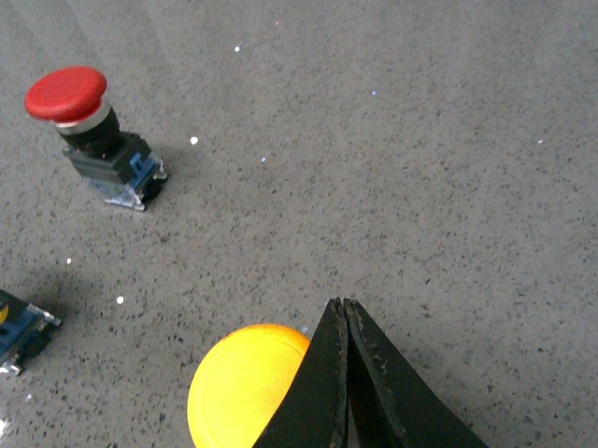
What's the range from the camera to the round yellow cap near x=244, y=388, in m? I'd say 0.092 m.
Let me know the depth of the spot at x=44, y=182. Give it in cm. About 25.2 cm from the camera.
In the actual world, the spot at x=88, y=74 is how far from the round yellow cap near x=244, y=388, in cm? Approximately 16.7 cm.
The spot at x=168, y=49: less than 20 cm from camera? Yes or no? no
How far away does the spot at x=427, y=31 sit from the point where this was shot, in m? Somewhere near 0.312 m.
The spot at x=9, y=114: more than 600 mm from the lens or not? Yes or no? no
